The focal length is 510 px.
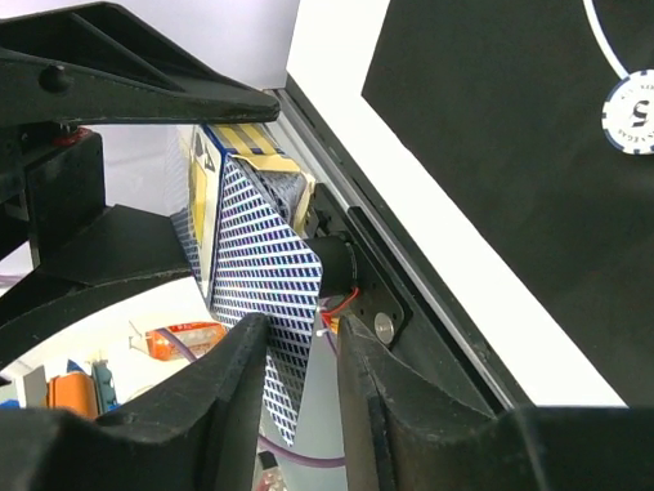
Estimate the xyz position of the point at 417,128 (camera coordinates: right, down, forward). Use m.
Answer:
(0.074, -0.096, 0.421)

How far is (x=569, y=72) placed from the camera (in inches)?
11.62

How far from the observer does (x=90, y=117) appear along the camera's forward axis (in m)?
0.161

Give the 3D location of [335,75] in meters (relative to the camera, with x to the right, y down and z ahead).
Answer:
(0.008, -0.175, 0.526)

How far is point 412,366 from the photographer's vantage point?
461 millimetres

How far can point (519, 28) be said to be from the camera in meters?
0.322

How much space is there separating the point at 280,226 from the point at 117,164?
23.81 inches

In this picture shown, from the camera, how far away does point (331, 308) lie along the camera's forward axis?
55.6 centimetres

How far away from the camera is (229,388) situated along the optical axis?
8.7cm

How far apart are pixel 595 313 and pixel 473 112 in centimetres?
15.9

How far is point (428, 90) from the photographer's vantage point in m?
0.404

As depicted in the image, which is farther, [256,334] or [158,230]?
[158,230]

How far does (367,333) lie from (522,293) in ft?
0.816

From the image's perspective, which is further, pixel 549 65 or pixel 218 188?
pixel 549 65

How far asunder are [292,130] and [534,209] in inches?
14.48

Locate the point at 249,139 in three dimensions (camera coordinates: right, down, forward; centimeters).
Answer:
(-2.7, -3.6, 17.5)

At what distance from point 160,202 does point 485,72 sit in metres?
0.533

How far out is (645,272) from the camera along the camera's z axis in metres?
0.269

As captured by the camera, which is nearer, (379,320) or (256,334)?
(256,334)

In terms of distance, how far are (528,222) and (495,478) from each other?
32.1 cm

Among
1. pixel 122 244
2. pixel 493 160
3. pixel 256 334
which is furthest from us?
pixel 493 160

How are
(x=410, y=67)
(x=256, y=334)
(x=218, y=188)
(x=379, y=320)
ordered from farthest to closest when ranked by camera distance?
1. (x=379, y=320)
2. (x=410, y=67)
3. (x=218, y=188)
4. (x=256, y=334)

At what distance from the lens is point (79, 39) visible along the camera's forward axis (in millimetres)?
181
